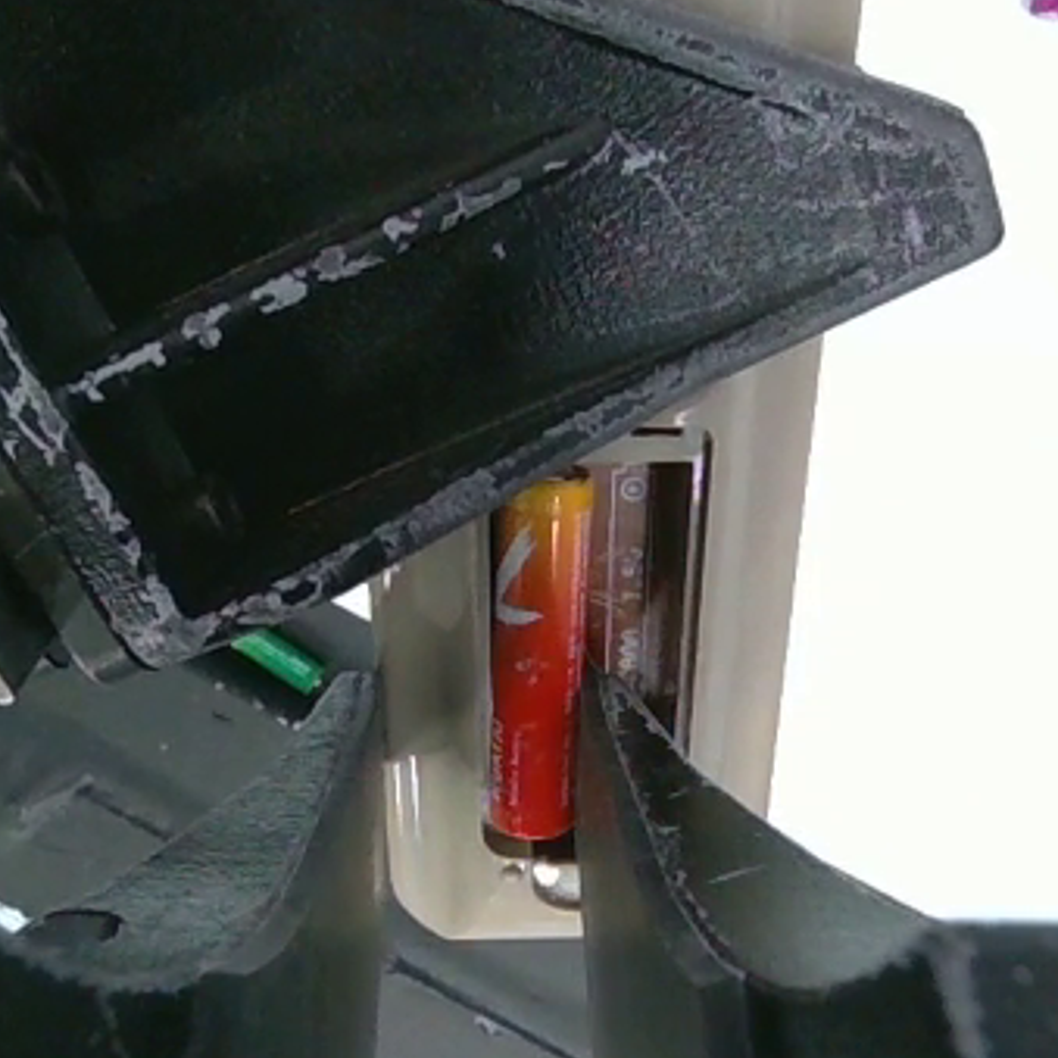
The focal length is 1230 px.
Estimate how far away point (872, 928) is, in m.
0.074
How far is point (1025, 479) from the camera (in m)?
0.313
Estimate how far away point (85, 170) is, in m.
0.100
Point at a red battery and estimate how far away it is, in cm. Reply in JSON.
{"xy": [547, 522], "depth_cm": 13.2}
